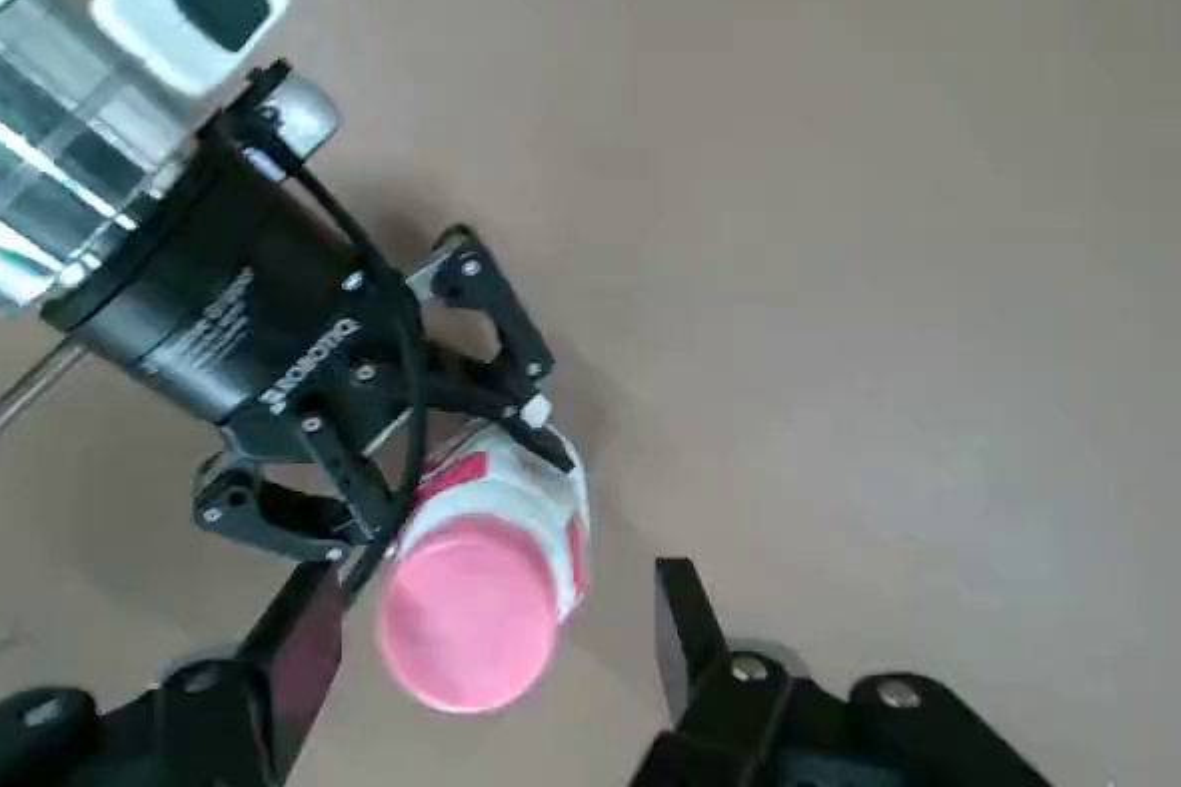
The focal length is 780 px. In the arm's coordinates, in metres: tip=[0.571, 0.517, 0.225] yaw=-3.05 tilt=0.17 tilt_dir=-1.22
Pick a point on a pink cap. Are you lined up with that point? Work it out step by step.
Pink cap: pixel (472, 612)
Spot straight below the gripper: (502, 582)
Gap right in the picture ≈ -0.005 m
Gap up in the picture ≈ -0.004 m
Picture right, in the arm's axes = (cos(yaw), sin(yaw)) = (cos(-3.05), sin(-3.05)) = (-0.996, -0.091)
Picture up, in the arm's axes = (-sin(yaw), cos(yaw)) = (0.091, -0.996)
Move = gap right · picture right + gap up · picture up = -0.005 · (-0.996, -0.091) + (-0.004) · (0.091, -0.996) = (0.005, 0.004) m
Target = tip + move = (0.571, 0.517) + (0.005, 0.004) = (0.576, 0.521) m
Distance to move = √(0.005² + 0.004²) = 0.006 m
Lined up (within 0.02 m)? 0.006 < 0.02, so yes
